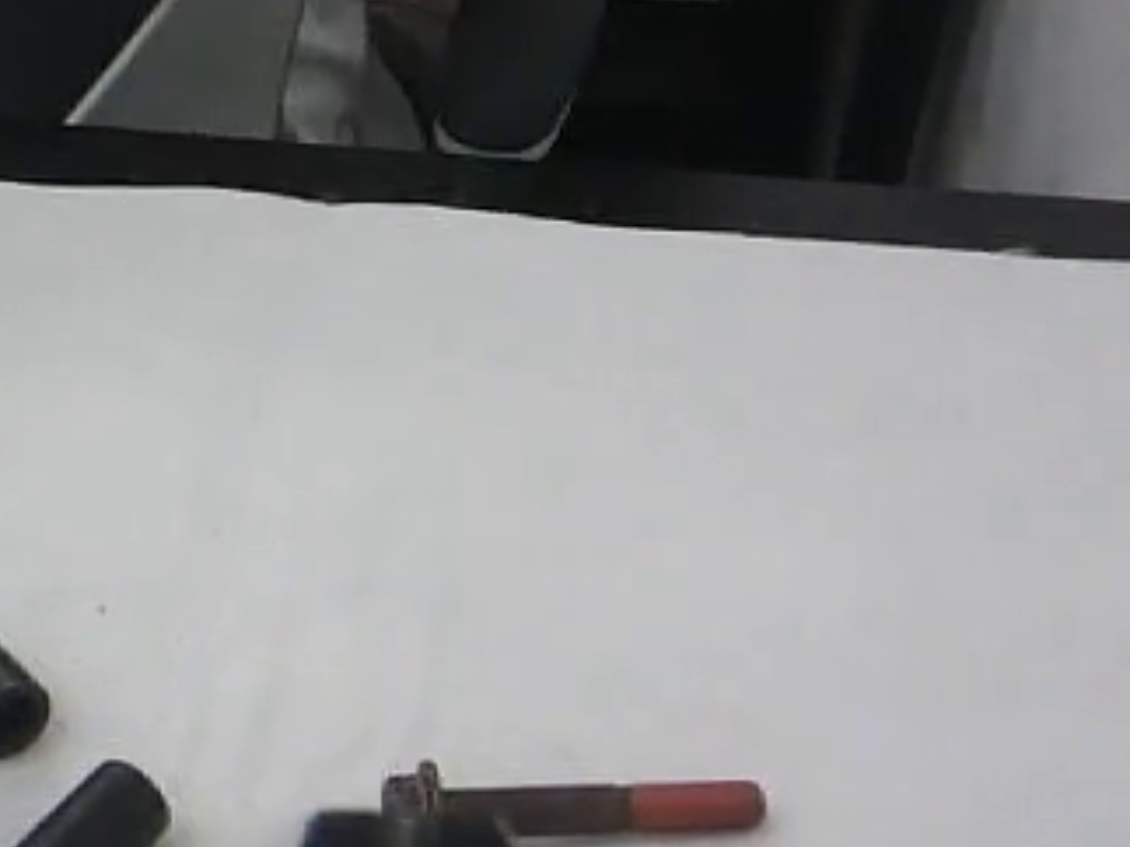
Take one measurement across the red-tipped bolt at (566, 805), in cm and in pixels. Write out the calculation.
Actual size ≈ 7.7 cm
Edges: (382, 796), (763, 815)
Apparent size = √((763 − 382)² + (815 − 796)²) = 381 px
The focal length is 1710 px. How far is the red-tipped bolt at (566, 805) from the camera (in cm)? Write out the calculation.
Distance = focal length × actual size / apparent size = 1710 × 7.7 / 381 = 34.6 cm
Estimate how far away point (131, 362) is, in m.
0.481
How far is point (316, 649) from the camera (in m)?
0.385
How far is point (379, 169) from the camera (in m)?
0.593
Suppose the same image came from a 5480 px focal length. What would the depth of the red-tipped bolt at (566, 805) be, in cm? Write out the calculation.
Distance = focal length × actual size / apparent size = 5480 × 7.7 / 381 = 110.8 cm
